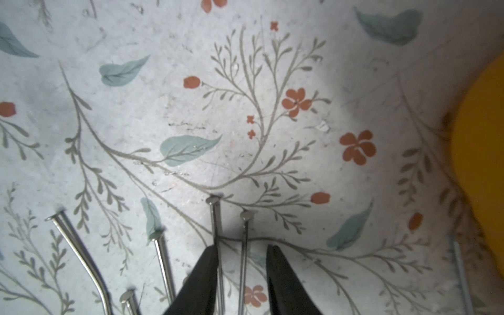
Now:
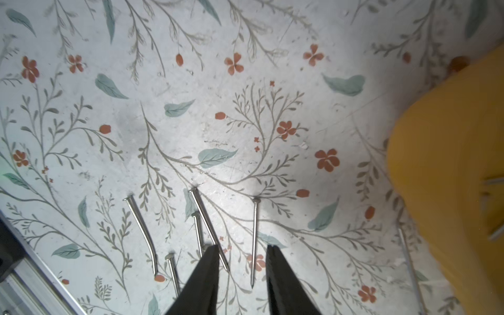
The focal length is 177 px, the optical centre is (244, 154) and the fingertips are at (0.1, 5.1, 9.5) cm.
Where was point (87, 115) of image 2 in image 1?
out of view
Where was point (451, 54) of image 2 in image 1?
out of view
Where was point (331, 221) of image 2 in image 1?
[360, 236]
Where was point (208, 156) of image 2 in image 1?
[175, 147]
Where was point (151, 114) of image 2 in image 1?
[79, 83]
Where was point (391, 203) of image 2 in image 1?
[446, 207]
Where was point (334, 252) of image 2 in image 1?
[362, 277]
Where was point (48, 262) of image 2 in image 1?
out of view
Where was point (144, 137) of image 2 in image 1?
[71, 120]
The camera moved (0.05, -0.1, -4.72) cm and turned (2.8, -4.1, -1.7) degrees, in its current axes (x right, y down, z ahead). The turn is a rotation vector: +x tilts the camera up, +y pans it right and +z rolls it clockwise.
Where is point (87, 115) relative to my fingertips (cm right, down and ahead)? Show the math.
Match in image 1: out of view, so can't triangulate
Depth by eye ~ 14.9 cm
Right of the camera ~ -13.3 cm
Down from the camera ~ -3.0 cm
From the fingertips = (right, down, depth) - fingertips = (-13.3, -3.0, 14.9) - (0.1, 5.1, 9.5) = (-13.4, -8.1, 5.4) cm
Between the fingers? no
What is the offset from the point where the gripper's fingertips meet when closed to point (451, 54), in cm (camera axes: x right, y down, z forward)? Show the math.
Match in image 1: out of view, so can't triangulate
Depth by eye ~ 10.9 cm
Right of the camera ~ 12.8 cm
Down from the camera ~ -5.7 cm
From the fingertips = (right, down, depth) - fingertips = (12.8, -5.7, 10.9) - (0.1, 5.1, 9.5) = (12.7, -10.8, 1.4) cm
Between the fingers? no
